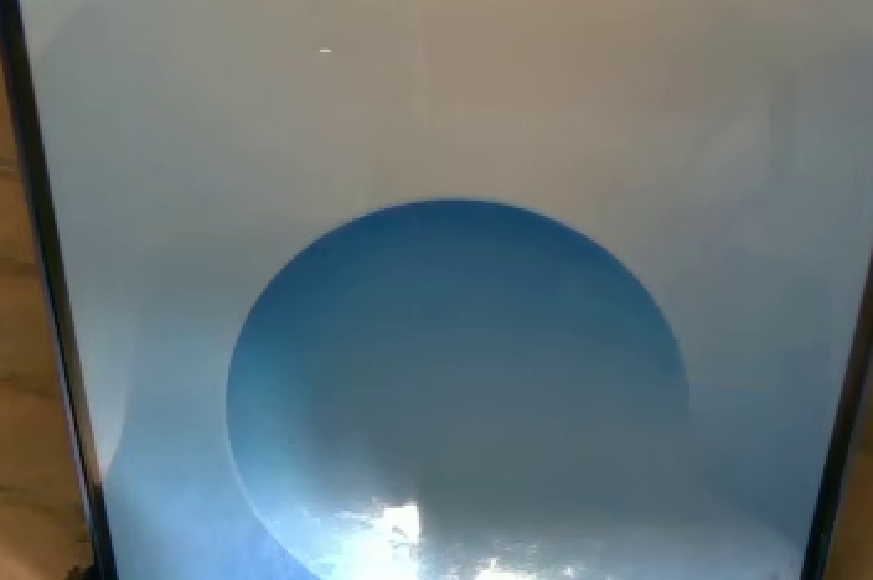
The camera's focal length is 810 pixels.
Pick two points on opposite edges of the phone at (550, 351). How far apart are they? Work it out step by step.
Actual size ≈ 7.4 cm
Edges: (60, 351), (869, 351)
Size in pixels = 869 − 60 = 809 px
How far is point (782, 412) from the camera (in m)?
0.075
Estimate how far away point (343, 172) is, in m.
0.067
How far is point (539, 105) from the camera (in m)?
0.065
